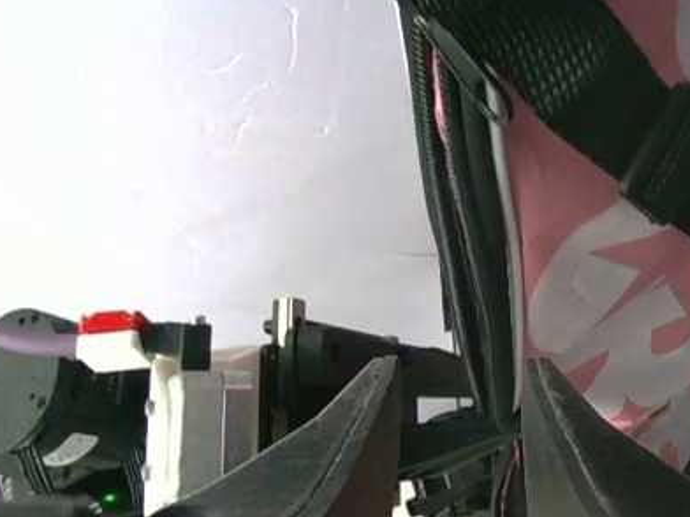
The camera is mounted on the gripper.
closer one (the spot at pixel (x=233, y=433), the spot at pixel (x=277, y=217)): spot at pixel (x=233, y=433)
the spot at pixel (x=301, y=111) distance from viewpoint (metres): 0.787
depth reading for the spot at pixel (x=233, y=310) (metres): 0.850
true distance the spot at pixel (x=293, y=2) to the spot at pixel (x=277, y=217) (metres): 0.216
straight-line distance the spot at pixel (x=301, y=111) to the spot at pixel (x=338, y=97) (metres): 0.040
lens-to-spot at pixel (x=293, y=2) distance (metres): 0.746
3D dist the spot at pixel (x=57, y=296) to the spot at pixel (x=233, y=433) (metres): 0.607
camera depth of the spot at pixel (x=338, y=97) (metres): 0.790
